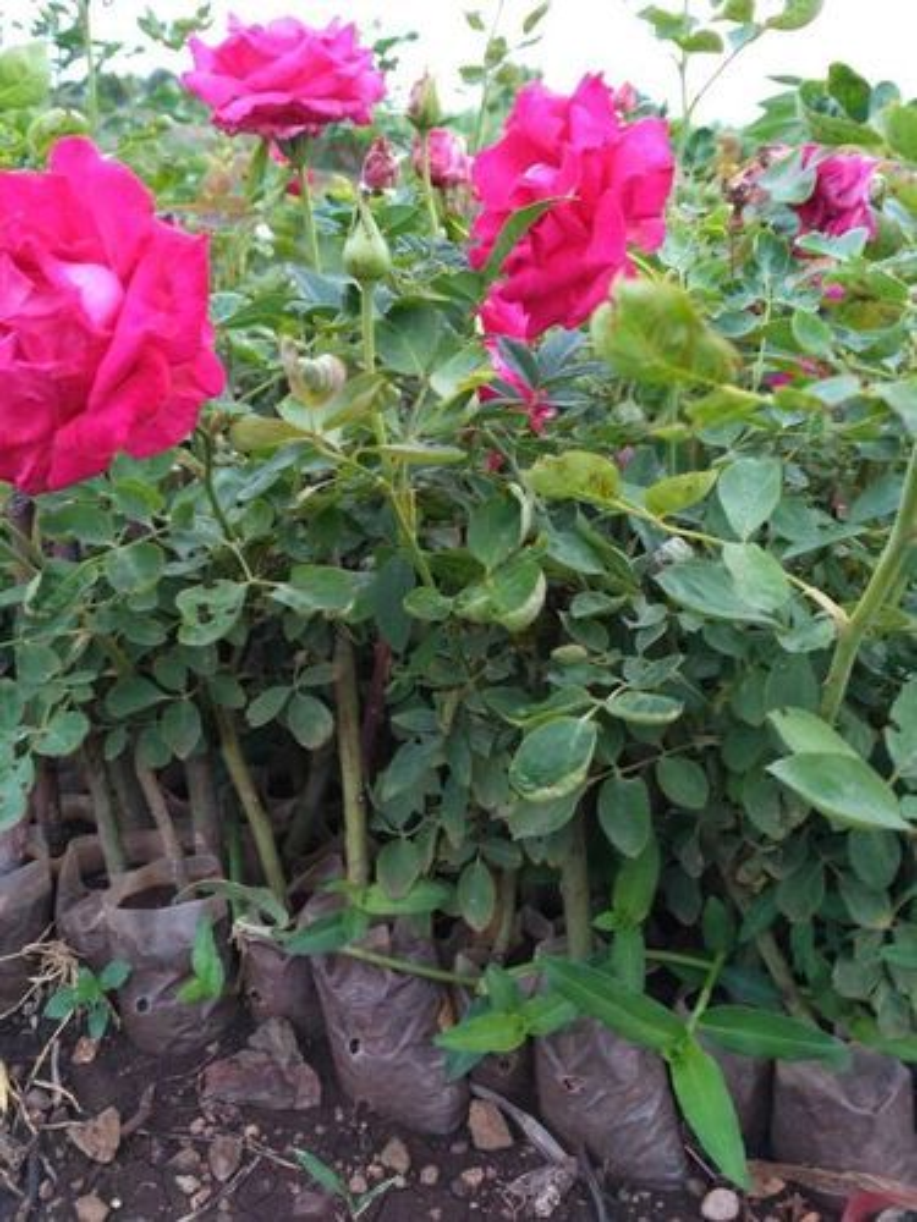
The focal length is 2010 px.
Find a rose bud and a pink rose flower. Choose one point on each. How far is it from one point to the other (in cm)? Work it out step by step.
Rose bud: pixel (365, 248), depth ≈ 85.5 cm
Pink rose flower: pixel (573, 226), depth ≈ 90.5 cm
Gap in the image plane ≈ 9.3 cm
Depth gap = 90.5 - 85.5 = 5.0 cm
Distance = √(gap in the image plane² + depth gap²) = √(9.3² + 5.0²) = 10.6 cm
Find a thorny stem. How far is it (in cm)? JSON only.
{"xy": [350, 763], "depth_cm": 106.7}
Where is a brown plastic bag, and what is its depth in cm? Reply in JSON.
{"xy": [390, 1035], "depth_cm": 106.6}
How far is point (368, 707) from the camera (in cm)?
107.7
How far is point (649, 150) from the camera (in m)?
0.918
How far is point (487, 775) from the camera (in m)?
0.981
